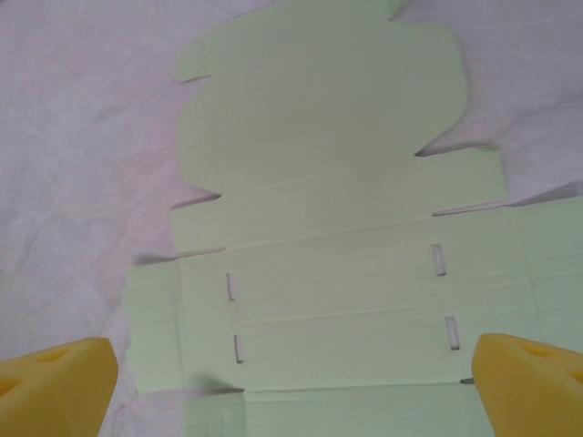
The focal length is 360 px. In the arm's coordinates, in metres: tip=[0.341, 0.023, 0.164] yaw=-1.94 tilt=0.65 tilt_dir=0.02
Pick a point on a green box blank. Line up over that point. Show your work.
Green box blank: pixel (336, 228)
Spot straight below the gripper: (355, 302)
Error right in the image ≈ -0.011 m
Error up in the image ≈ 0.050 m
Image right, in the arm's axes = (cos(yaw), sin(yaw)) = (cos(-1.94), sin(-1.94)) = (-0.361, -0.933)
Image up, in the arm's axes = (-sin(yaw), cos(yaw)) = (0.933, -0.361)
Move = error right × image right + error up × image up = -0.011 × (-0.361, -0.933) + 0.050 × (0.933, -0.361) = (0.051, -0.008) m
New position = tip + move = (0.341, 0.023) + (0.051, -0.008) = (0.392, 0.015) m
Length of the move = √(0.051² + (-0.008)²) = 0.052 m
Lined up before the move (within 0.02 m)? 0.052 ≥ 0.02, so no
